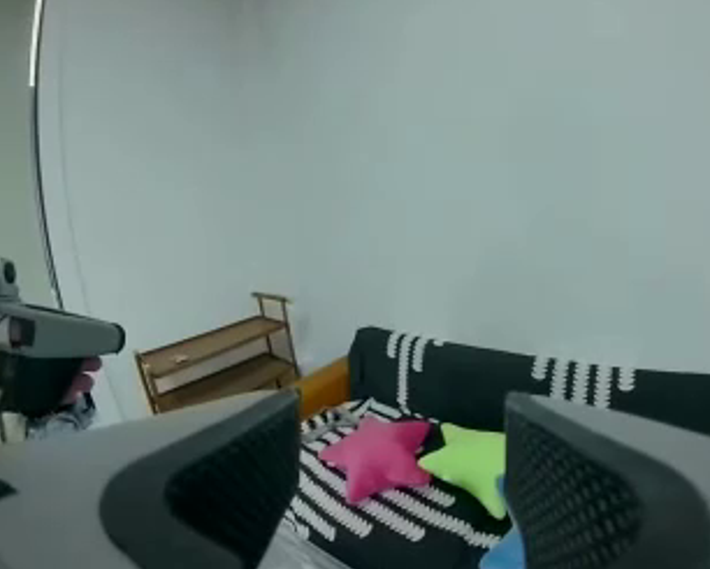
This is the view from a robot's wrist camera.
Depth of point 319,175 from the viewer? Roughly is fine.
1.59 meters
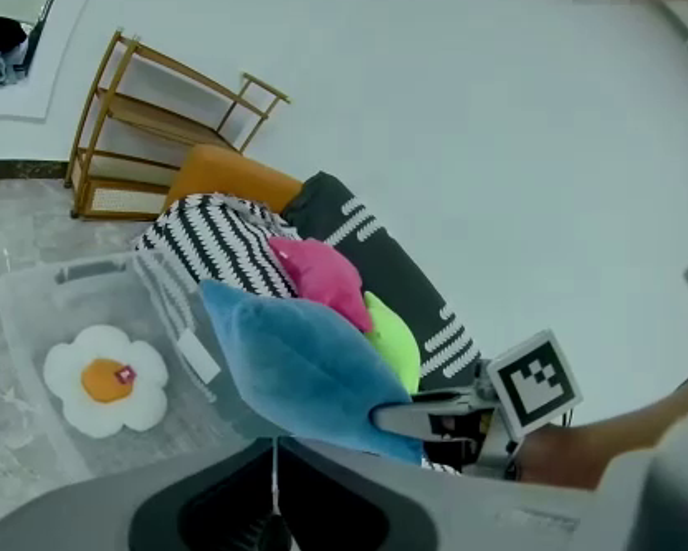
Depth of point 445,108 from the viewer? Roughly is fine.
1.02 meters
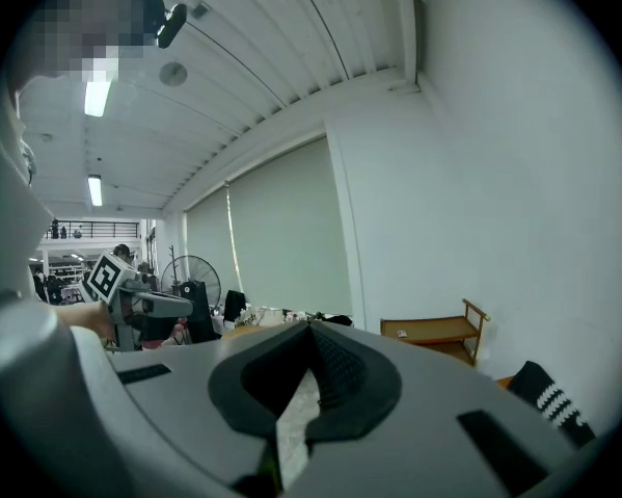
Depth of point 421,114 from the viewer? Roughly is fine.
0.97 meters
